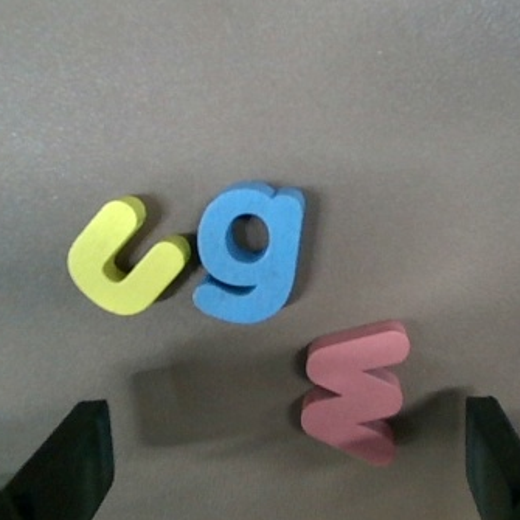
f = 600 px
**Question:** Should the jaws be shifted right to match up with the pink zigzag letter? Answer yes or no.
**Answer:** yes

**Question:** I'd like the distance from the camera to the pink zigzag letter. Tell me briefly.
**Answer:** Looks like 0.148 metres.

